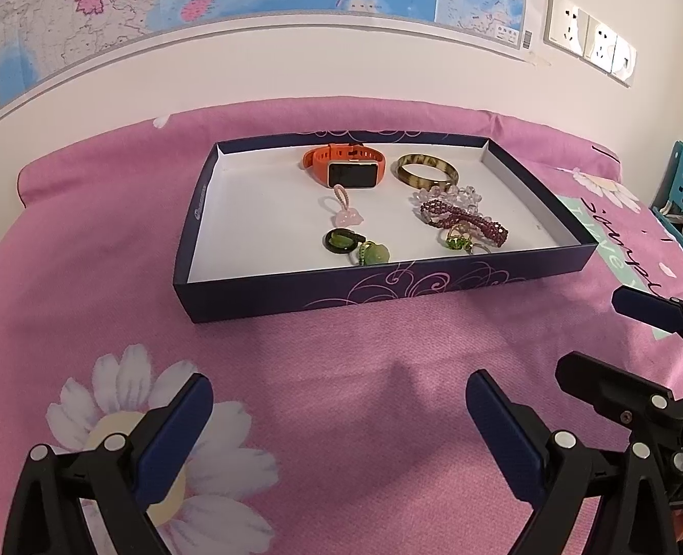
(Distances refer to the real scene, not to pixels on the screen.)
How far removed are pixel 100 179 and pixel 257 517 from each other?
1.320 feet

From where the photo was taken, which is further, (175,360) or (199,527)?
(175,360)

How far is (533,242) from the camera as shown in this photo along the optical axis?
232 millimetres

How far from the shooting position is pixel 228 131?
326mm

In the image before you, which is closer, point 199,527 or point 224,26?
point 199,527

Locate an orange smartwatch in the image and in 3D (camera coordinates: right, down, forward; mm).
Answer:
[343,166], at (2, -91, 247)

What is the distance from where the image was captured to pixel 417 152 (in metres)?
0.305

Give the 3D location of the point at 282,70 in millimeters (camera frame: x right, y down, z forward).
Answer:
(-69, -243, 309)

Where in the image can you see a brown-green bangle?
[426,171]

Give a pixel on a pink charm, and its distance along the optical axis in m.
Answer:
(346, 214), 0.224 m

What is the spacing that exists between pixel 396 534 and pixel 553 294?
0.188m

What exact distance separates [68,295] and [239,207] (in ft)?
0.508

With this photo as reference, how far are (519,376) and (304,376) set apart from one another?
0.117 meters

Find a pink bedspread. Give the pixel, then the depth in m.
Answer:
[79,273], 0.185 m

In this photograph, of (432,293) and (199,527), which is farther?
(432,293)

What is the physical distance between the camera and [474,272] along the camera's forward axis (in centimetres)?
17.8

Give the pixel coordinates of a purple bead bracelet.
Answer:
(464, 216)

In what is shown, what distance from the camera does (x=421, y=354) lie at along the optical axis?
0.159 m

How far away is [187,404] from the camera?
86 millimetres

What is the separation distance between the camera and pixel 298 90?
0.330 metres

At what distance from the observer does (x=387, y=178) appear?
0.279m

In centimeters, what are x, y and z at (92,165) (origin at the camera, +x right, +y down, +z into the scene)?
(-32.4, -14.9, 29.6)

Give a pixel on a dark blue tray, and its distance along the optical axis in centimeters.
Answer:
[284,295], 16.1 centimeters
